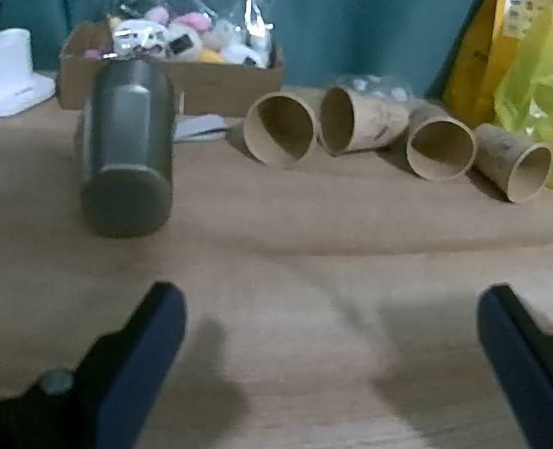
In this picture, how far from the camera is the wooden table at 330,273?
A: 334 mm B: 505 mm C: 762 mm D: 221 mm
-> A
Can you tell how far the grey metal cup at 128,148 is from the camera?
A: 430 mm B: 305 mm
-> B
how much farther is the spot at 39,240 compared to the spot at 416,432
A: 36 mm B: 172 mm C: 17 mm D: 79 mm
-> D
